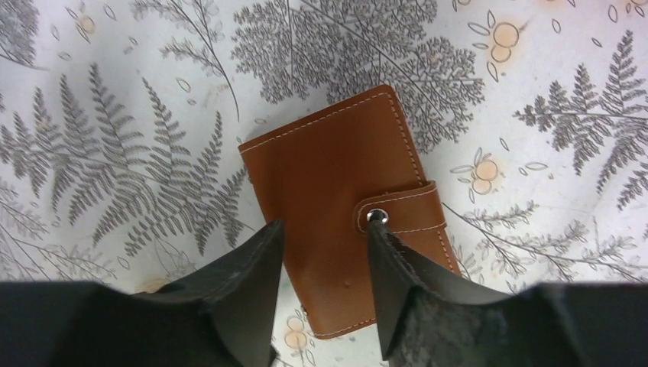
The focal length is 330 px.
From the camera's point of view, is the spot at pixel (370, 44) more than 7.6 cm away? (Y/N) Y
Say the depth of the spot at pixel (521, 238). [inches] 6 in
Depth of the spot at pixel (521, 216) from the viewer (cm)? 16 cm
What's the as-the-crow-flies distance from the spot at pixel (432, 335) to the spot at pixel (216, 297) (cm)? 4 cm
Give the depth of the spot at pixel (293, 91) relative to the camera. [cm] 16 cm
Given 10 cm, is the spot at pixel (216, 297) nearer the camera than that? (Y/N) Y
